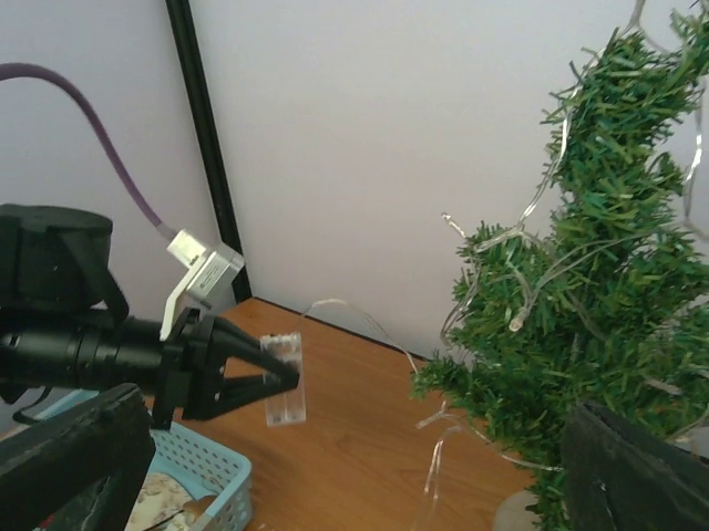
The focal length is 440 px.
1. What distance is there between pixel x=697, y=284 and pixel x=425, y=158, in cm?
About 39.3 centimeters, straight-line.
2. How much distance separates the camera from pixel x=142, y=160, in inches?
30.5 inches or so.
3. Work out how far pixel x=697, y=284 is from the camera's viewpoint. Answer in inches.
9.2 inches.
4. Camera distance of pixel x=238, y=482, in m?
Pixel x=238, y=482 sits about 0.418 meters away.
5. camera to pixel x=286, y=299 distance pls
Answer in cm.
91.7 centimeters, roughly.
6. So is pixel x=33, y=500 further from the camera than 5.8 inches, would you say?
nope
